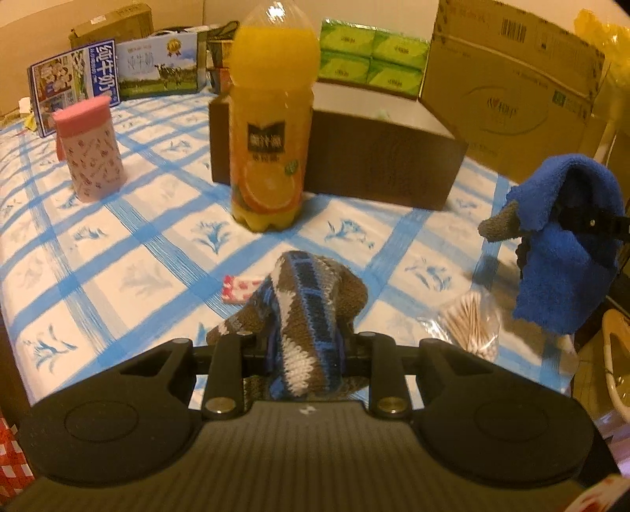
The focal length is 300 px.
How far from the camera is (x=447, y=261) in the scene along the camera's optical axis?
0.326 meters

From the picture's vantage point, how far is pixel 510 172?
1.791 feet

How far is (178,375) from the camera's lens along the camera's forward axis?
0.242 ft

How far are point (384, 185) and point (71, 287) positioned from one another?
402 millimetres

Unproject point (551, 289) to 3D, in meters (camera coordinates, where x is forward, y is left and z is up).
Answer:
(0.198, -0.222, -0.036)

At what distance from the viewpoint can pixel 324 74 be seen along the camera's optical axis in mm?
630

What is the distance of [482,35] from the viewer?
413mm

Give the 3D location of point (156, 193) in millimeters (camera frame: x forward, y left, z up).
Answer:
(361, 207, 76)

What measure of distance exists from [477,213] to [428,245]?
15.7 cm

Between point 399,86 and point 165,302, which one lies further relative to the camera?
point 399,86

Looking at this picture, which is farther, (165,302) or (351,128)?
(351,128)

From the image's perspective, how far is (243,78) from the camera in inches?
8.92

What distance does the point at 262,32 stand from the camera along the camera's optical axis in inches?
7.91

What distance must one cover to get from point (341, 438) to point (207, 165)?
0.446 metres

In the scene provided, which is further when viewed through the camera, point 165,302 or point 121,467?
point 165,302

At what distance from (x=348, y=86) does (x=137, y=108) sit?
1.875ft

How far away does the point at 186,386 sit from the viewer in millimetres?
78

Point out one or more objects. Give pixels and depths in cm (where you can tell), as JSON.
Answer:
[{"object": "checked tablecloth", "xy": [130, 252], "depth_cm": 28.0}, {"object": "pink cup", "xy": [89, 152], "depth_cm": 29.6}, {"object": "juice bottle", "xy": [272, 130], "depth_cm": 25.5}, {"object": "striped knitted sock", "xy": [305, 311]}]
